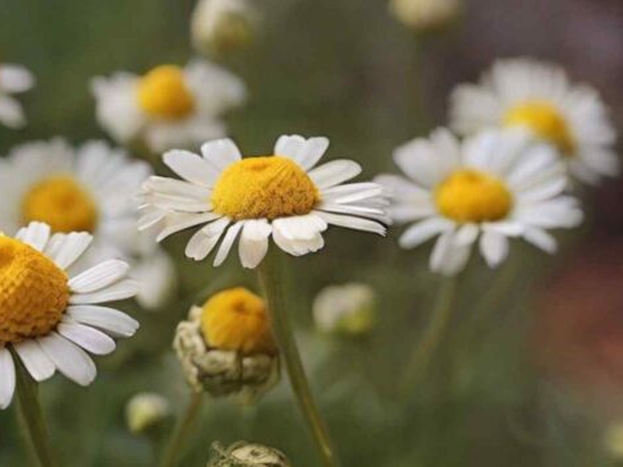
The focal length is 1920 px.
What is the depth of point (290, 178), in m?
0.17
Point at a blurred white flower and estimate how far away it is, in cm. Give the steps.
Pixel: (259, 199)
Endpoints: (142, 202), (382, 196)
Span in the image = √((382 − 142)² + (202 − 196)²) = 240 px
Real span ≈ 2.1 cm
Depth = focal length × real span ÷ span in the image = 1920 × 2.1 ÷ 240 = 16.8 cm
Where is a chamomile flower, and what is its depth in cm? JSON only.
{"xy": [6, 318], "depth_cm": 16.0}
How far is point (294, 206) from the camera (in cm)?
16.6
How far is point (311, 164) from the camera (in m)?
0.17
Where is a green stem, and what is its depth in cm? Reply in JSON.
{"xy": [323, 440], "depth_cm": 17.2}
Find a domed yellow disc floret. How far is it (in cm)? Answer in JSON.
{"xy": [3, 292], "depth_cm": 16.0}
